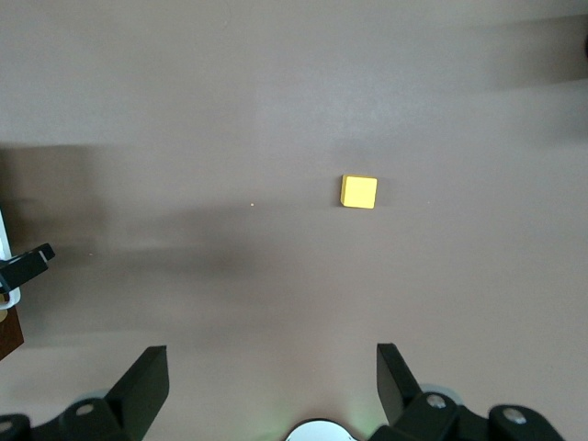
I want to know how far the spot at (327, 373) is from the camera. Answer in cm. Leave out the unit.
70.4
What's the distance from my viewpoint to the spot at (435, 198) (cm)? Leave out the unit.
62.9
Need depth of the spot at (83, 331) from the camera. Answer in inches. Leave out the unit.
27.1
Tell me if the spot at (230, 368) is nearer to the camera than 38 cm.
No.
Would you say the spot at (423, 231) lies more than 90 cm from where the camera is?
No.
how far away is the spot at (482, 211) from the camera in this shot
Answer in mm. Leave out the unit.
633
